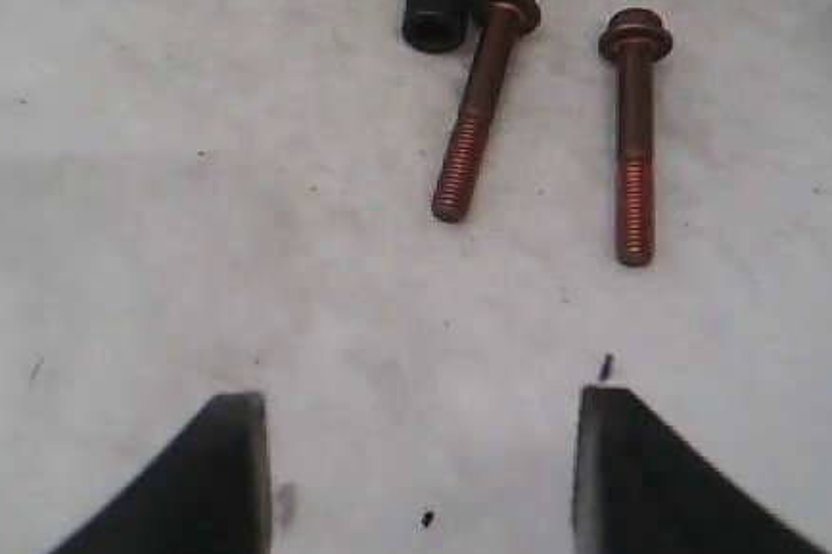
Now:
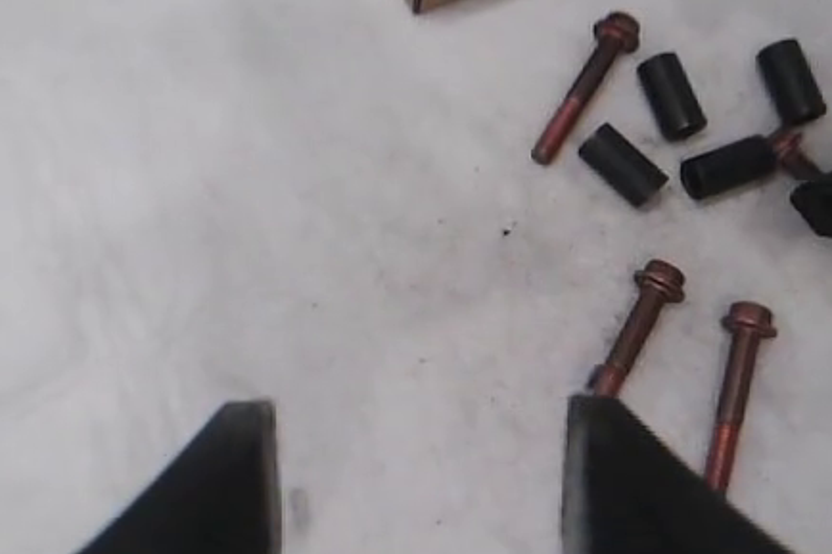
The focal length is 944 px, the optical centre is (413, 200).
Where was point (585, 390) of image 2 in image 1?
[440, 158]
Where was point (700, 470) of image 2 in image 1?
[612, 233]
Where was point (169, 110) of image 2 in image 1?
out of view
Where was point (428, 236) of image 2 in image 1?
out of view
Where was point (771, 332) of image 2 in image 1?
[666, 43]
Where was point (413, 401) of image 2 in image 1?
[194, 208]
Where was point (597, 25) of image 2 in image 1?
out of view
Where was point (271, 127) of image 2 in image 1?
out of view
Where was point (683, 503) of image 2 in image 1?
on the gripper
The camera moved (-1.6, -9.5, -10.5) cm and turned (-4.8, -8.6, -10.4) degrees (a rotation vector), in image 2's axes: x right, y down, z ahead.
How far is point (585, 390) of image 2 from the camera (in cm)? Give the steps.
Same point in image 1: (440, 158)
Lens distortion: small
Without the rotation = (440, 158) rotated by (4.8, 8.6, 10.4) degrees = (598, 96)
Parallax in y = 96 - 390 = -294 px
Pixels from centre = 96 - 200 = -104 px
Depth = (focal length * move down - pixels from centre * move ahead) / parallax = (944 * (-9.5) - (-104) * (-10.5)) / (-294) = (-8968 - 1092) / (-294) = -10060 / (-294) = 34.2 cm
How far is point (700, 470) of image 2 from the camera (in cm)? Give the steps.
Same point in image 1: (612, 233)
Lens distortion: small
Without the rotation = (612, 233) rotated by (4.8, 8.6, 10.4) degrees = (762, 204)
Parallax in y = 204 - 470 = -266 px
Pixels from centre = 204 - 200 = 4 px
Depth = (focal length * move down - pixels from centre * move ahead) / parallax = (944 * (-9.5) - 4 * (-10.5)) / (-266) = (-8968 - (-42)) / (-266) = -8926 / (-266) = 33.6 cm
